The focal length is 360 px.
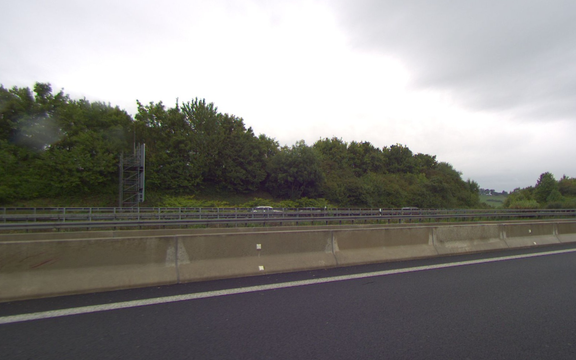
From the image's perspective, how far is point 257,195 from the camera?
5031 centimetres

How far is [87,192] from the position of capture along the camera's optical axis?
1559 inches

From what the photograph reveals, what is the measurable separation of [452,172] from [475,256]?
72827 millimetres

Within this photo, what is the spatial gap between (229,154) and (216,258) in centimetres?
4612

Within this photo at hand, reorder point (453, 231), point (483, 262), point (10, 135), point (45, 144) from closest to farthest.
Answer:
point (483, 262) < point (453, 231) < point (10, 135) < point (45, 144)

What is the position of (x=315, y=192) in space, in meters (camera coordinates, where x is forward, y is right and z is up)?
(54.70, 4.26, -1.90)

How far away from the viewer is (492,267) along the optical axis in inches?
309

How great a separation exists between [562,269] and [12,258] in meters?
10.4

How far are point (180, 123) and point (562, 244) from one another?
42.9 metres

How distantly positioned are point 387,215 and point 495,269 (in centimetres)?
2310

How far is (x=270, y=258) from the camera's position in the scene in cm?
733

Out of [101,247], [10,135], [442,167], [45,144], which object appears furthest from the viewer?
[442,167]

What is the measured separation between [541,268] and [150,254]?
27.2 feet

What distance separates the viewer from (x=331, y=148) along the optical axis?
62957 millimetres

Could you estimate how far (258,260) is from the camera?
7.19m

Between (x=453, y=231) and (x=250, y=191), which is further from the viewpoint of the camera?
(x=250, y=191)

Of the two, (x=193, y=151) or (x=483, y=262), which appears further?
(x=193, y=151)

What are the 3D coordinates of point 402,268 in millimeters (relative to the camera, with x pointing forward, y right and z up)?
(7684, 2500, -1846)

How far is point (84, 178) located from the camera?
40.5m

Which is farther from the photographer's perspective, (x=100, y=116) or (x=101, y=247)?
(x=100, y=116)

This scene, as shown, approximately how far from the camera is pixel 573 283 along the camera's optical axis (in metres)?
6.37

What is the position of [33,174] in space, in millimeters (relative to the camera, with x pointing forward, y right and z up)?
(36539, -25493, 526)

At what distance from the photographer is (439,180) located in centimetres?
6516
